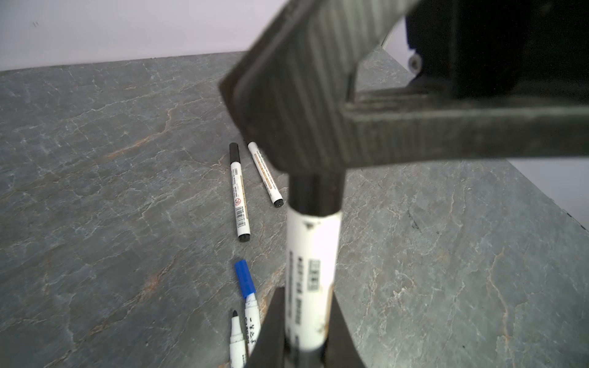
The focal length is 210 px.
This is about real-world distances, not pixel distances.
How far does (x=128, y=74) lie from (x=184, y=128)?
14.4 cm

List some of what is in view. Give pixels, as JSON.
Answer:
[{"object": "cap", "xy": [315, 193]}]

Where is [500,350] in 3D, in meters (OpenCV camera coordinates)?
(0.243, 0.192, 0.249)

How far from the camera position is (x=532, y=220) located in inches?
15.13

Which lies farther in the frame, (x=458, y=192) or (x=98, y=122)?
(x=458, y=192)

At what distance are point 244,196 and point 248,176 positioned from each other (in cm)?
3.9

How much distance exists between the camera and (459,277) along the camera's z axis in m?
0.287

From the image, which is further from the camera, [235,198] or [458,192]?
[458,192]

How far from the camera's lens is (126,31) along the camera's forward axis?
351 mm

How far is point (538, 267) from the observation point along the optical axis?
0.329 m

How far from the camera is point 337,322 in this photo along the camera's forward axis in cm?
6.4

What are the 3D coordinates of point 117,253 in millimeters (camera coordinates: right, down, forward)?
(-186, 70, 213)

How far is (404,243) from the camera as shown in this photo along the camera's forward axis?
0.295 metres

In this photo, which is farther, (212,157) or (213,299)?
(212,157)

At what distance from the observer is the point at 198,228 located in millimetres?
243

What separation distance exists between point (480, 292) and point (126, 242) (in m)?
0.444

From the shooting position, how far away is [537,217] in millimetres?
390

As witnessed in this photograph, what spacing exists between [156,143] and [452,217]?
464 mm
